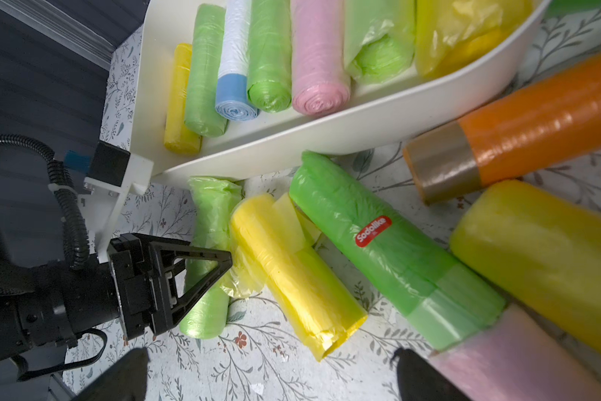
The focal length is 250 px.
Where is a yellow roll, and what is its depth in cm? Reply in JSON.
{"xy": [326, 315], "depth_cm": 16.6}
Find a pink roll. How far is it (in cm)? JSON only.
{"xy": [321, 80], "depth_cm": 19.5}
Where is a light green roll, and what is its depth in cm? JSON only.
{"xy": [206, 122], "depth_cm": 28.7}
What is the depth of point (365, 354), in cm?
19.1
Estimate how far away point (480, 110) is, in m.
0.140
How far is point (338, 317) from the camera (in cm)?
16.4
